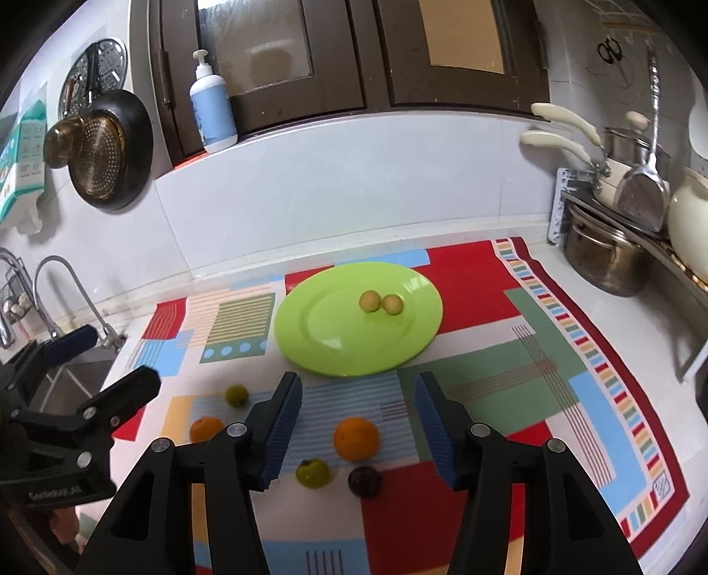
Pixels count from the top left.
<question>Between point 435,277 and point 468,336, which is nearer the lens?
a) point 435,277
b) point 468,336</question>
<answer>b</answer>
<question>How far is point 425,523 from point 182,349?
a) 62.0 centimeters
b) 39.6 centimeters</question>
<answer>b</answer>
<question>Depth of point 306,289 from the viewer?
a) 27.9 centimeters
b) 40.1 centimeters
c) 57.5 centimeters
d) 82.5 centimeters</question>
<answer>b</answer>
